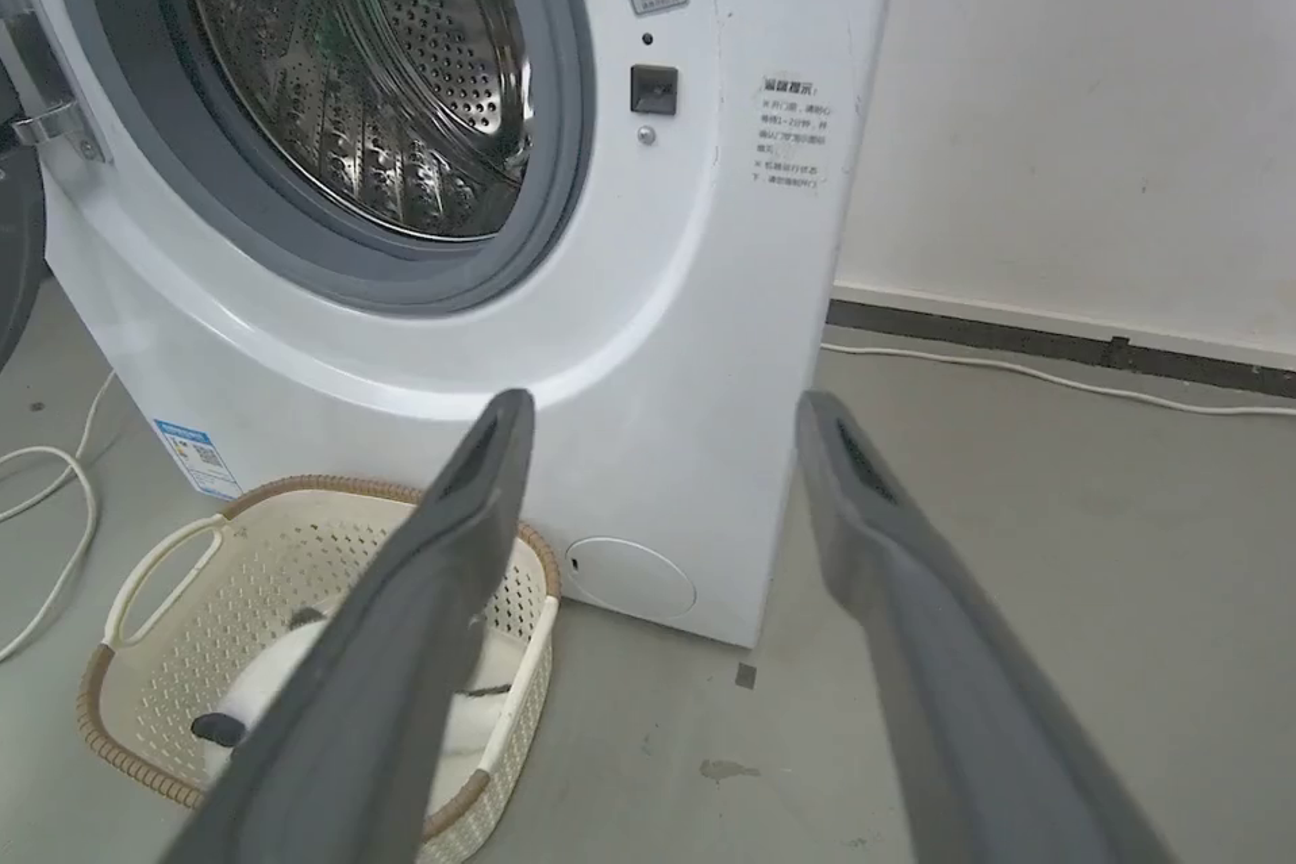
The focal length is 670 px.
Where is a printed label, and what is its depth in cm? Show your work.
Position in the image: (795, 115)
Edge pixels: (758, 129), (828, 135)
Size in the image = √((828 - 758)² + (135 - 129)²) = 70 px
Physical size ≈ 3.3 cm
Distance from the camera = focal length · physical size / size in the image = 670 · 3.3 / 70 = 31.6 cm
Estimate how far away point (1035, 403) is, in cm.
86.8
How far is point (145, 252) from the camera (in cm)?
52.2
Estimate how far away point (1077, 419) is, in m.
0.850
